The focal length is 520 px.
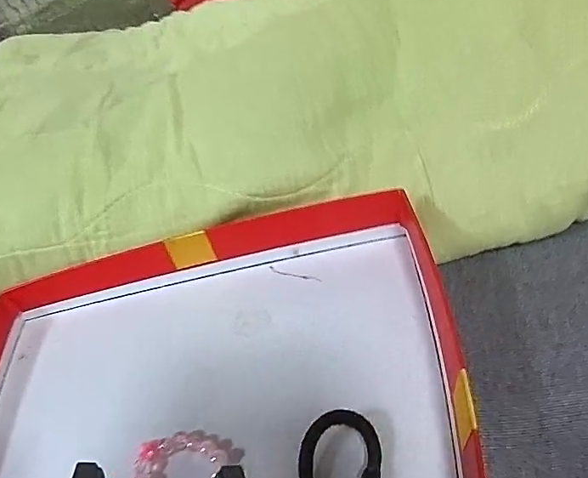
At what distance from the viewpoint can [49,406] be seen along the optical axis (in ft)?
0.849

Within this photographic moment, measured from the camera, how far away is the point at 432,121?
0.291 meters

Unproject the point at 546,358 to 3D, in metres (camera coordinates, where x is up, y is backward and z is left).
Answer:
(-0.047, -0.219, -0.120)

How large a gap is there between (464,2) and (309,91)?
0.434ft

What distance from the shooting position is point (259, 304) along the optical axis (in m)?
0.274

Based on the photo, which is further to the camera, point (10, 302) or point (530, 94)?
point (10, 302)

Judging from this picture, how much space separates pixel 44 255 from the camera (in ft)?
0.967

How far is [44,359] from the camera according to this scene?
0.289 metres

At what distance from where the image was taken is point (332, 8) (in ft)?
1.137

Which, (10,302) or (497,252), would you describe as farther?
(10,302)

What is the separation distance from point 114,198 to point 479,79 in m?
0.228

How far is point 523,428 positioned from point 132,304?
227 mm

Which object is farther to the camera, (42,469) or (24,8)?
(24,8)

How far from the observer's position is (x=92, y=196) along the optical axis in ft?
0.957

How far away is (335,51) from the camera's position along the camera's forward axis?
322 mm

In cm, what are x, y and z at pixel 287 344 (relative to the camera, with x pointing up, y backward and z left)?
(-5.0, -24.9, 0.3)

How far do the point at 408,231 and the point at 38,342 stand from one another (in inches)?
9.29
